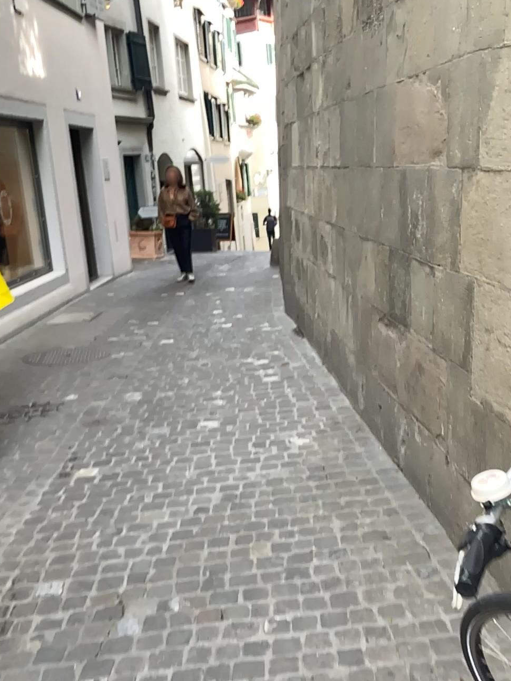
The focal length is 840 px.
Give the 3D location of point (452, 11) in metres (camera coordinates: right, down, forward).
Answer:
(0.66, -1.09, 2.84)

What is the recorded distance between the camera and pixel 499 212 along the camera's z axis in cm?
255

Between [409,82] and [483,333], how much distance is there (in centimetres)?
117

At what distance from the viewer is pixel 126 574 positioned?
3.19 metres

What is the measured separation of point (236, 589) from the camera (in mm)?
2963

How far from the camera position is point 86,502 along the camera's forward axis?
155 inches

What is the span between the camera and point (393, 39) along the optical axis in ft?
11.7

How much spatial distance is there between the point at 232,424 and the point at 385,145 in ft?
6.08

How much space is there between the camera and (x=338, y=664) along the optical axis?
246cm

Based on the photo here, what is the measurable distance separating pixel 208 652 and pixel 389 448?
1751 mm

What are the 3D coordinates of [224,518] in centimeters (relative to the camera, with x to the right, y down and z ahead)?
(-13, 76, 358)

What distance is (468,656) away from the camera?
1759 millimetres

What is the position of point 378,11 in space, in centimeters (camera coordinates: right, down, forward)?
(55, -148, 387)

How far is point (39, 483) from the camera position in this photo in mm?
4250

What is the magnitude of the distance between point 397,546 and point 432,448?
16.6 inches

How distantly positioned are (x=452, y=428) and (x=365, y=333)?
1.43 metres

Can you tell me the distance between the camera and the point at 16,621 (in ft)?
9.69

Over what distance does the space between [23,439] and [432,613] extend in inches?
118
